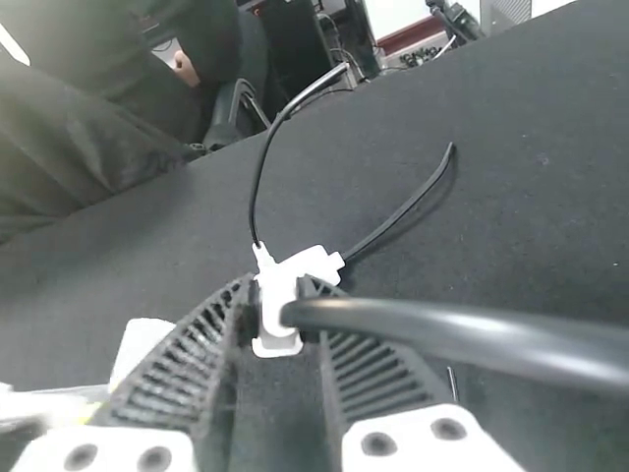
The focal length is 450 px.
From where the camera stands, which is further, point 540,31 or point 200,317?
point 540,31

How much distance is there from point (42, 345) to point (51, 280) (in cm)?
7.7

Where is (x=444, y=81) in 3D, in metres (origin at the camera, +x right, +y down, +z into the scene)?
(0.117, -0.128, 0.385)

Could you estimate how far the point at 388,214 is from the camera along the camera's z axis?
320 mm

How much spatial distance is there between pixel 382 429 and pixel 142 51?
680 millimetres

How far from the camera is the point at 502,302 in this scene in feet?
0.814

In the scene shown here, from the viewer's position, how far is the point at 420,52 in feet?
4.852

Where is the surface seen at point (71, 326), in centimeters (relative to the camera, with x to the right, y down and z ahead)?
(-20.3, 8.3, 38.3)

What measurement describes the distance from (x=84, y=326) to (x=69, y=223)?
0.163 m

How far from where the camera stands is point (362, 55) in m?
1.577

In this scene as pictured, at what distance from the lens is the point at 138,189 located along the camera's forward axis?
0.479 meters

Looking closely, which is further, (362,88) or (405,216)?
(362,88)

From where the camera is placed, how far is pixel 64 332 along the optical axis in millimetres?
382

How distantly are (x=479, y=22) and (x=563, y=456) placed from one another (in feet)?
3.997

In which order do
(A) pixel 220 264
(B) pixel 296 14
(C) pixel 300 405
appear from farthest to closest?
(B) pixel 296 14, (A) pixel 220 264, (C) pixel 300 405

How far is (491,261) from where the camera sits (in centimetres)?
26.6

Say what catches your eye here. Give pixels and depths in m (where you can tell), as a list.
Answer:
- black table (511, 117): 0.329 m
- thick black cable (471, 334)

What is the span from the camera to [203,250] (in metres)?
0.377
